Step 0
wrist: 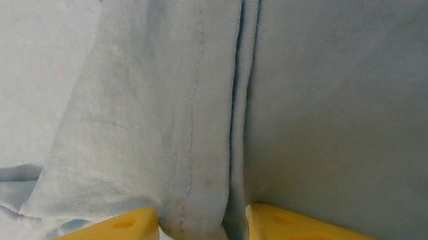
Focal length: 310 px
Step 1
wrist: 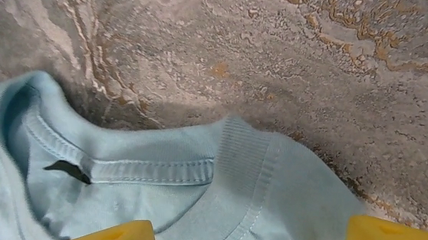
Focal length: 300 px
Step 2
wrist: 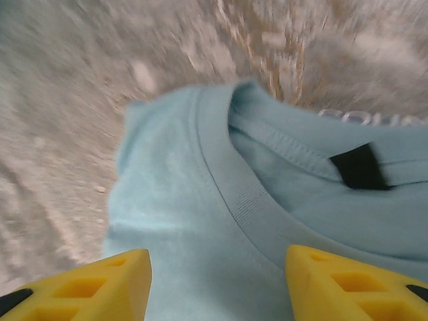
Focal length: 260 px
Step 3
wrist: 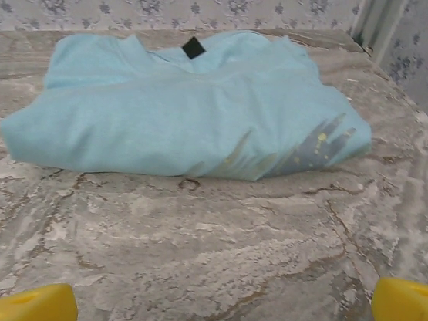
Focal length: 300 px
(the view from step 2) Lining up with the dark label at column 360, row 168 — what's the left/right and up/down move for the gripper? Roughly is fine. 0.06 meters to the right, then 0.02 meters up
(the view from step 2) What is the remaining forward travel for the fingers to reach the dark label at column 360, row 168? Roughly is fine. 0.03 meters
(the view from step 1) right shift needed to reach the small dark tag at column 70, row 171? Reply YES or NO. NO
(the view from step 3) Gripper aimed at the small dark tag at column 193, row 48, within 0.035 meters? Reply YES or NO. NO
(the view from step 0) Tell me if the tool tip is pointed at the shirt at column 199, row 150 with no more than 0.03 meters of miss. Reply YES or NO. YES
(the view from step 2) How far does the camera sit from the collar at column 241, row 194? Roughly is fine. 0.12 meters
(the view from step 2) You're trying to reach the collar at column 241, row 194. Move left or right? right
